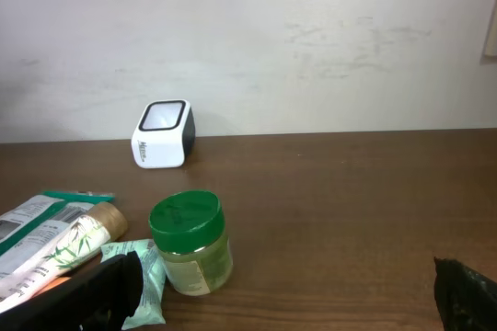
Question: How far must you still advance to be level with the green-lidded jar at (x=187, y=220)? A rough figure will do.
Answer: about 0.15 metres

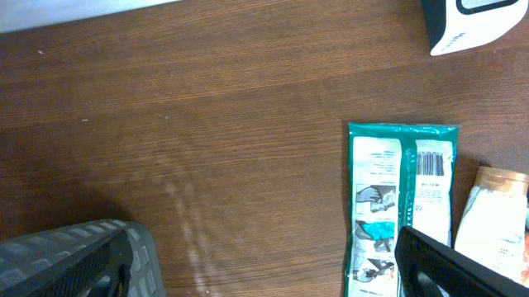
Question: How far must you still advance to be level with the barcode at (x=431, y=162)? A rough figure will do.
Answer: about 0.23 metres

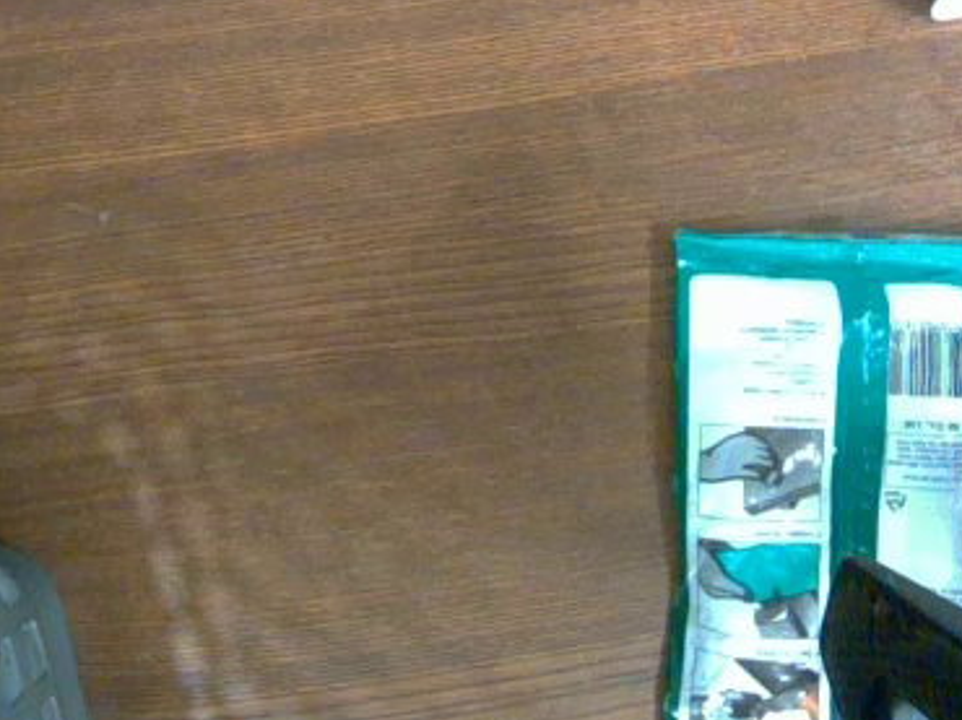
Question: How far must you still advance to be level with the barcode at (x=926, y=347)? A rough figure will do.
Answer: about 0.23 metres

